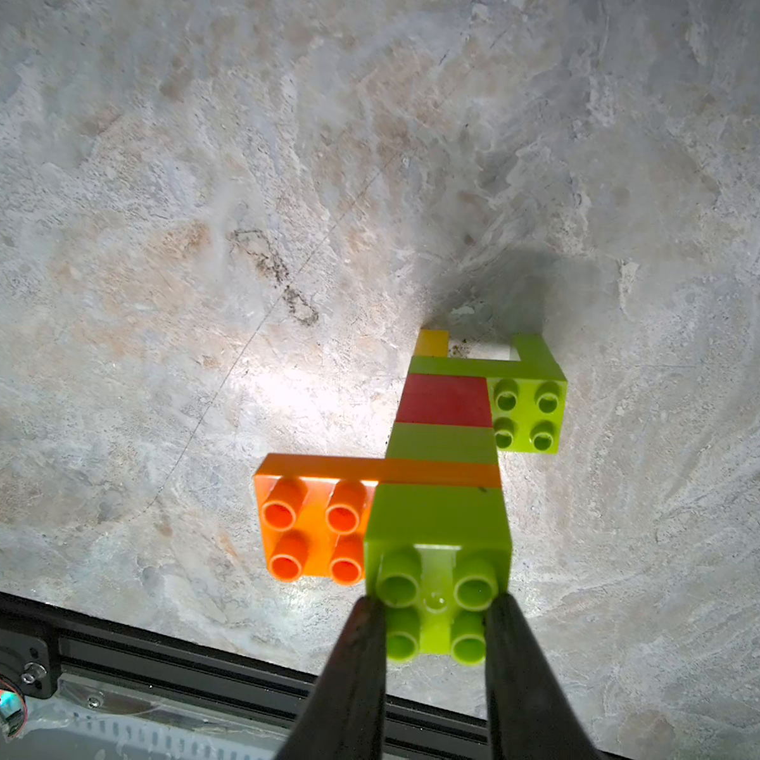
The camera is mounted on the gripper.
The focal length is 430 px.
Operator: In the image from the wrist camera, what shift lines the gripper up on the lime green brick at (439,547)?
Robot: right 0.2 cm, then up 2.1 cm
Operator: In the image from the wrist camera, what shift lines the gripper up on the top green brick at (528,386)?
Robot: right 3.9 cm, then up 0.8 cm
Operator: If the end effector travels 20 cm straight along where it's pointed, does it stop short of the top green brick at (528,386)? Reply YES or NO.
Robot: NO
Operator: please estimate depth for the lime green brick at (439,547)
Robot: 8.6 cm
